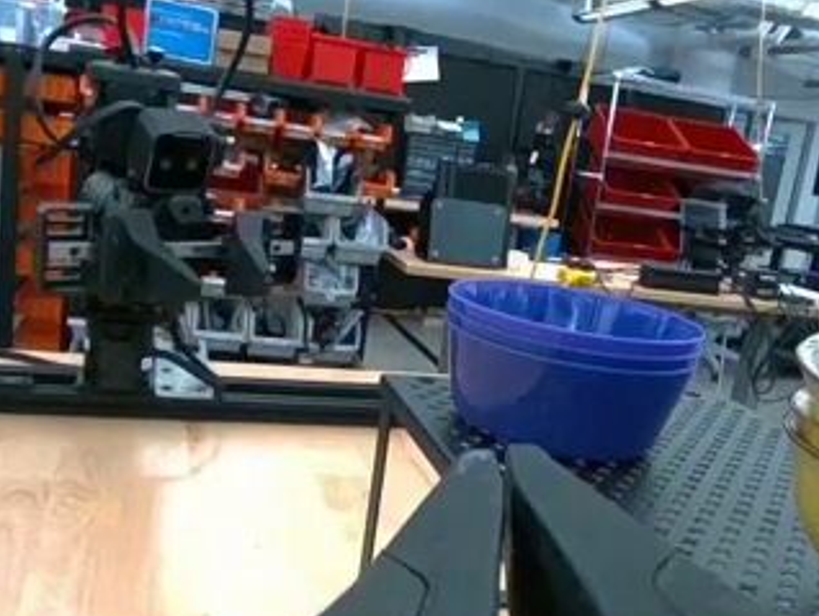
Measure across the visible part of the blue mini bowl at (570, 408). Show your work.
Actual size ~ 9.3 cm
Opposite edges: (453, 381), (666, 419)
Apparent size = sqrt((666 - 453)**2 + (419 - 381)**2) = 216 px
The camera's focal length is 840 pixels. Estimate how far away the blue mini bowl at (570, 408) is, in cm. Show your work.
Depth = focal length * actual size / apparent size = 840 * 9.3 / 216 = 36.2 cm
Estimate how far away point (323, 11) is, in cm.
486.0
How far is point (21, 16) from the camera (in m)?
2.571
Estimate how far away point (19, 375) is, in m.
0.727
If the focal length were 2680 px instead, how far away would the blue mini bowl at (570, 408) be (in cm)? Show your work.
Depth = focal length * actual size / apparent size = 2680 * 9.3 / 216 = 115.4 cm
